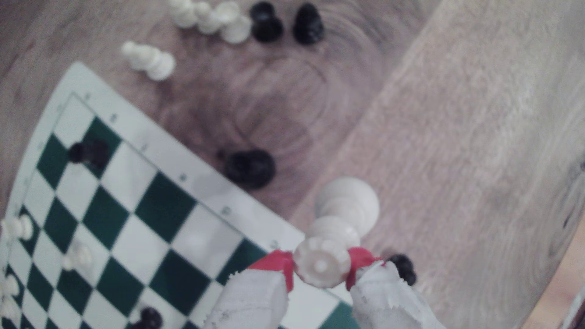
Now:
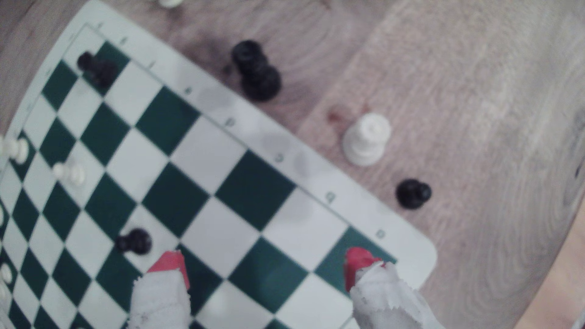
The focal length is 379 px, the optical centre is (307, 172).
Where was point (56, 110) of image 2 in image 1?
[54, 189]
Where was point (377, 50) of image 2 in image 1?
[370, 126]
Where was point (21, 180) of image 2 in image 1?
[30, 255]
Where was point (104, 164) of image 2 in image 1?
[109, 248]
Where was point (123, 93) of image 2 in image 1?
[119, 177]
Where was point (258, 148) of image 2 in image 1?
[253, 235]
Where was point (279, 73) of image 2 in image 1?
[273, 158]
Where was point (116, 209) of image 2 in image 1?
[126, 290]
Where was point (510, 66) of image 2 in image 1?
[506, 126]
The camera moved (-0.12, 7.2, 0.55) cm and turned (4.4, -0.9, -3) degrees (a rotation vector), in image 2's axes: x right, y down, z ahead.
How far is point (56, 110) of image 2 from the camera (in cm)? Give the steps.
Match in image 1: (54, 189)
Lens distortion: too large to triangulate
Estimated depth ≈ 23.5 cm
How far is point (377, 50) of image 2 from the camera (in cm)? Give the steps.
Match in image 1: (370, 126)
Lens distortion: too large to triangulate
Estimated depth ≈ 23.5 cm
